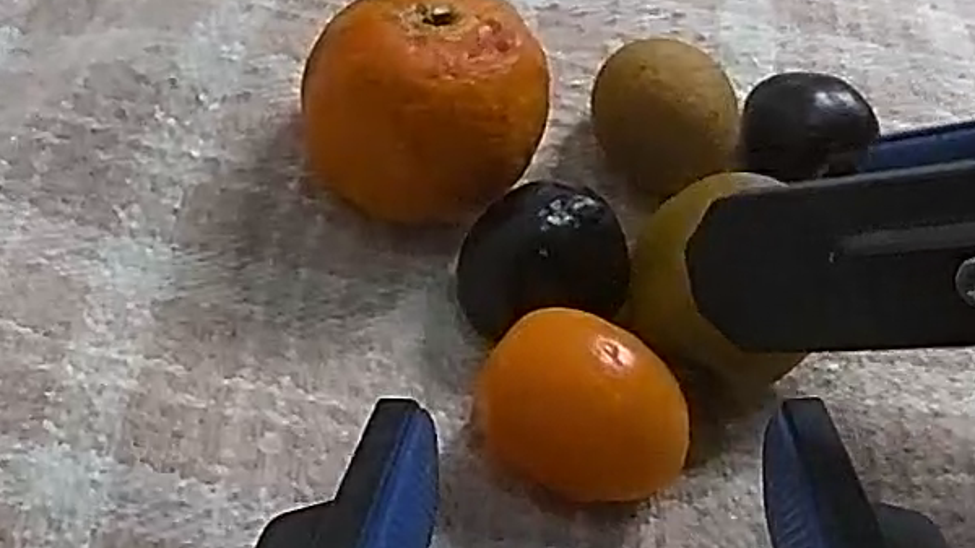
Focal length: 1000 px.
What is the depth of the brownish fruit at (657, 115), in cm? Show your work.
Real size ≈ 2.4 cm
Edge pixels: (598, 144), (728, 81)
Apparent size = sqrt((728 - 598)^2 + (144 - 81)^2) = 144 px
Distance = focal length * real size / apparent size = 1000 * 2.4 / 144 = 16.7 cm
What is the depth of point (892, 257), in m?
0.10
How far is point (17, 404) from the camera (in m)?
0.12
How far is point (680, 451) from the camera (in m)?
0.13
